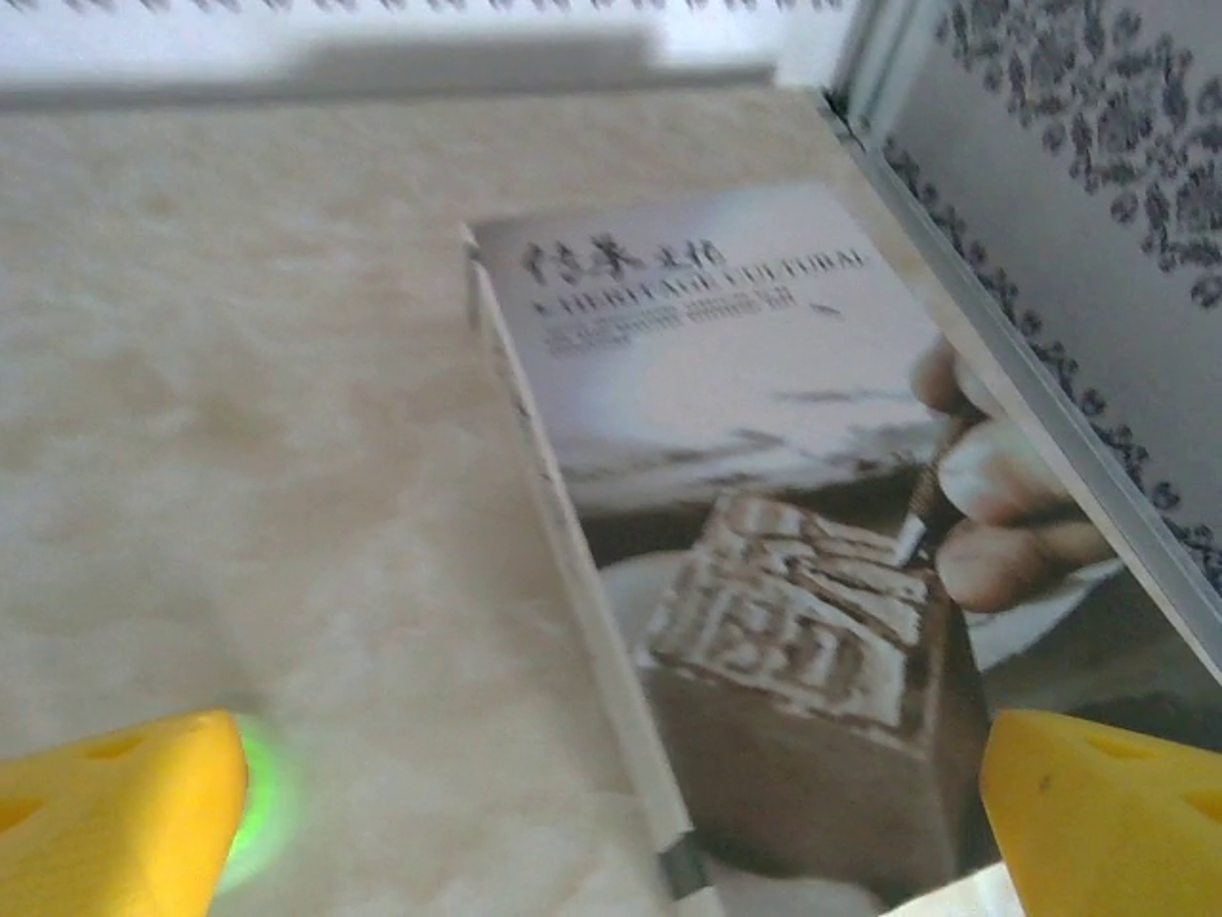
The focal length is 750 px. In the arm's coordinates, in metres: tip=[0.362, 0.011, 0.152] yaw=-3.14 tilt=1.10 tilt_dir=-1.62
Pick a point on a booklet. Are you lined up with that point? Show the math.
Booklet: at (802, 535)
Where the gripper would land if lowered straight down: (566, 902)
Error right in the image: about 0.071 m
Error up in the image: about 0.099 m
Image right, in the arm's axes = (cos(yaw), sin(yaw)) = (cos(-3.14), sin(-3.14)) = (-1.000, -0.002)
Image up, in the arm's axes = (-sin(yaw), cos(yaw)) = (0.002, -1.000)
Move = error right * image right + error up * image up = 0.071 * (-1.000, -0.002) + 0.099 * (0.002, -1.000) = (-0.071, -0.099) m
New position = tip + move = (0.362, 0.011) + (-0.071, -0.099) = (0.291, -0.088) m
Length of the move = sqrt((-0.071)^2 + (-0.099)^2) = 0.122 m
Lined up (within 0.02 m)? 0.122 >= 0.02, so no
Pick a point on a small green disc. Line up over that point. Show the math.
Small green disc: at (262, 803)
Where the gripper would land if lowered straight down: (566, 902)
Error right in the image: about -0.087 m
Error up in the image: about 0.023 m
Image right, in the arm's axes = (cos(yaw), sin(yaw)) = (cos(-3.14), sin(-3.14)) = (-1.000, -0.002)
Image up, in the arm's axes = (-sin(yaw), cos(yaw)) = (0.002, -1.000)
Move = error right * image right + error up * image up = -0.087 * (-1.000, -0.002) + 0.023 * (0.002, -1.000) = (0.087, -0.023) m
New position = tip + move = (0.362, 0.011) + (0.087, -0.023) = (0.449, -0.012) m
Length of the move = sqrt(0.087^2 + (-0.023)^2) = 0.090 m
Lined up already (within 0.02 m)? 0.090 >= 0.02, so no
